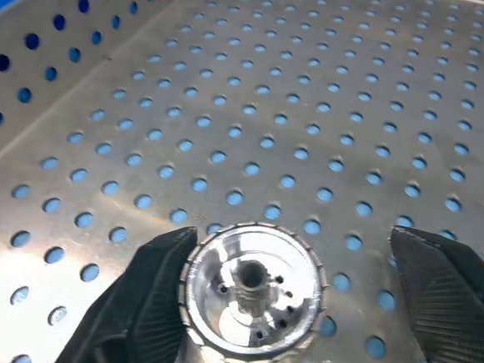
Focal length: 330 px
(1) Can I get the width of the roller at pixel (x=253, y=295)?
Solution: Measured across, the roller at pixel (x=253, y=295) comes to 38 mm.
